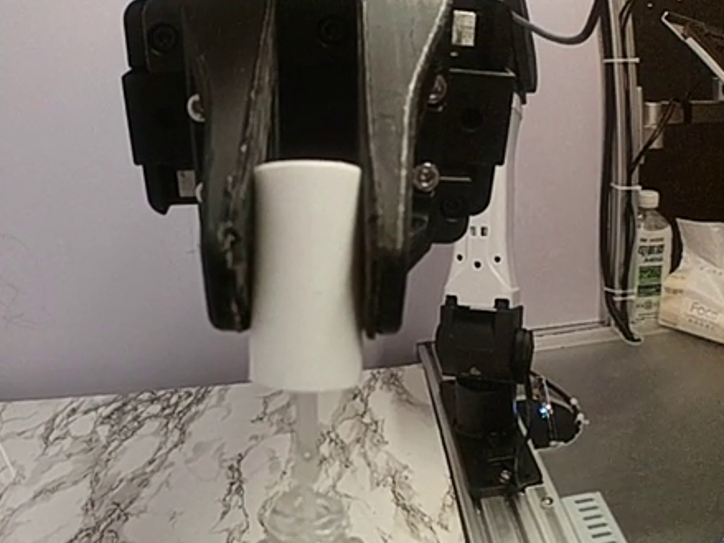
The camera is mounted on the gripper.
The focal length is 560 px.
How far is the white cap seen at <307, 274> to point <188, 53>? 0.058 m
How far is point <335, 340> to point <681, 487>? 0.499 m
How far is point <56, 56> to point <281, 253>? 0.722 m
How far is point <300, 83> to point <624, 195>? 0.676 m
How much farther off is point <681, 487> than point <188, 53>? 0.327 m
Tell me how far into the scene the white cap seen at <307, 274> sits, measured from the camera. 0.072 m
Point <281, 253> further away than point <56, 56>? no
